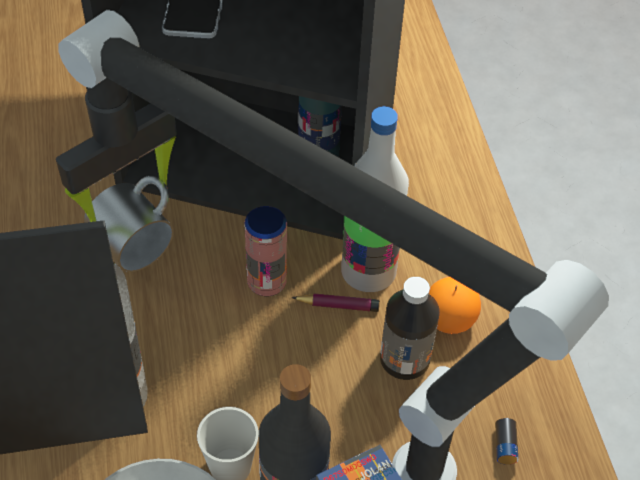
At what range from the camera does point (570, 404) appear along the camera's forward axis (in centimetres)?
139.3

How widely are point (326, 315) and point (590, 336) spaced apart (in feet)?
3.040

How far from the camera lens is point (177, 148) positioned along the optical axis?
1623 millimetres

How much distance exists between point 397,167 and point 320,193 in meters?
0.324

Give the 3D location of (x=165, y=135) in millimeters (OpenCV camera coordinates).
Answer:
(-187, -127, 1339)

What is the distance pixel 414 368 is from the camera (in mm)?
1388

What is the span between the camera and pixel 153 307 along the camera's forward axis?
57.74 inches

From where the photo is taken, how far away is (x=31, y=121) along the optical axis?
166.6 centimetres

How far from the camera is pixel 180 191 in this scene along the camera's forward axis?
157.4cm

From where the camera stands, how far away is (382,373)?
1414mm

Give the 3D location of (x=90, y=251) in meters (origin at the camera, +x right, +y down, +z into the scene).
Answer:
(-0.205, 0.010, 0.987)

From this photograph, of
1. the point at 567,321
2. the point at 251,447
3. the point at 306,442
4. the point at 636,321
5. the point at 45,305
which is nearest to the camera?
the point at 567,321

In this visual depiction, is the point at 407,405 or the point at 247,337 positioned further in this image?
the point at 247,337

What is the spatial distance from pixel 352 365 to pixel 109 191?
1.258ft

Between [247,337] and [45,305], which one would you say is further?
[247,337]

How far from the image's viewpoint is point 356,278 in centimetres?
147.4

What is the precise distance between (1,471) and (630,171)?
5.413ft

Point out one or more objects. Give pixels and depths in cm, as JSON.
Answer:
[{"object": "bottle", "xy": [294, 432], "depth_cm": 110.6}]
